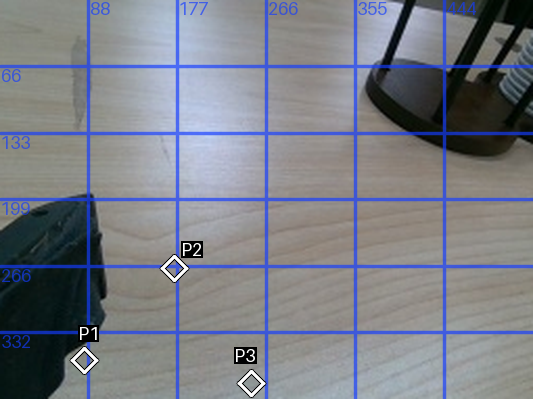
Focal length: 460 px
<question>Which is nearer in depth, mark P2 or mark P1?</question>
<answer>Mark P1.</answer>
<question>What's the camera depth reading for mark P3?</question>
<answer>13cm.</answer>
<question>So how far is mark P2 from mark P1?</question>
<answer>4cm.</answer>
